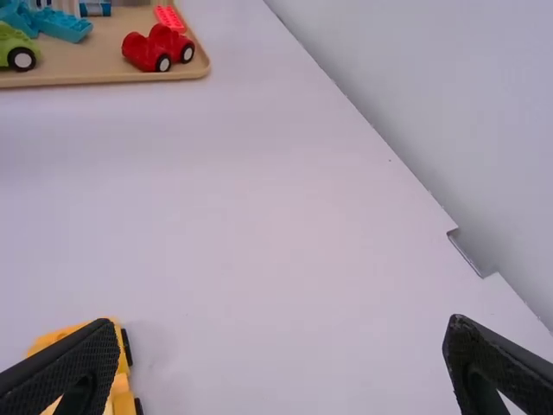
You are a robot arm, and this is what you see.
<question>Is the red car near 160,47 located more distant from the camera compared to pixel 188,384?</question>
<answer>Yep</answer>
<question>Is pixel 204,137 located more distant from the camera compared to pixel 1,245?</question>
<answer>Yep</answer>
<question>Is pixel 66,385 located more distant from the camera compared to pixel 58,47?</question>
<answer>Nope</answer>
